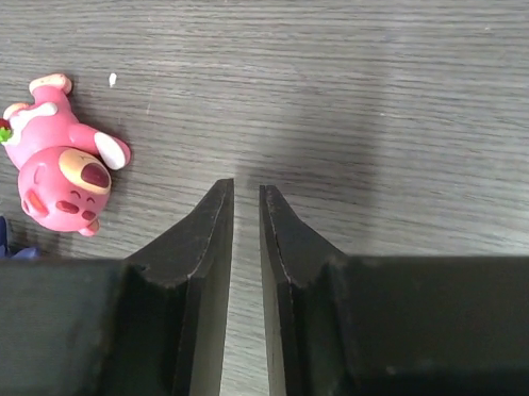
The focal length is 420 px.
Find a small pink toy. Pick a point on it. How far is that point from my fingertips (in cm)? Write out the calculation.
Where the fingertips would meet: at (244, 195), depth ≈ 14.9 cm
Small pink toy: at (54, 150), depth ≈ 15.6 cm
Ahead = object depth - fingertip depth = 15.6 - 14.9 = 0.7 cm
Right of the fingertips ≈ -7.1 cm
Down from the fingertips ≈ -1.6 cm
Distance = √(ahead² + right² + down²) = √(0.7² + (-7.1)² + (-1.6)²) = 7.3 cm
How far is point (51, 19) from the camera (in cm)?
18.4
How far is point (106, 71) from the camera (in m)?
0.177
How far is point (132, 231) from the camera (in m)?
0.180
